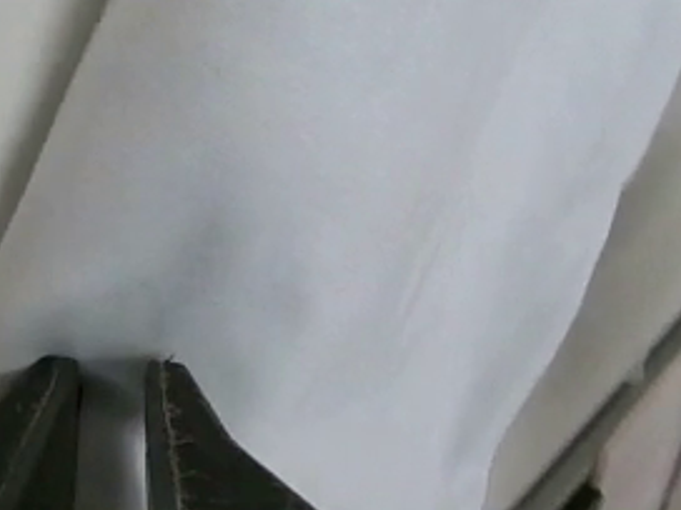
(1) From this vantage point, how far off is the point at (527, 356)?
A. 49.6 cm
B. 31.2 cm
C. 79.0 cm
D. 125.8 cm
Solution: B
(2) Camera distance of the point at (264, 291)?
A. 8.7 cm
B. 73.6 cm
C. 36.1 cm
D. 17.7 cm
Solution: D
(3) The point at (614, 466) from the point at (384, 336), distance?
A. 81.3 cm
B. 37.3 cm
C. 17.1 cm
D. 7.9 cm
Solution: B
(4) i need the depth for the point at (614, 466)
A. 55.9 cm
B. 25.7 cm
Solution: A
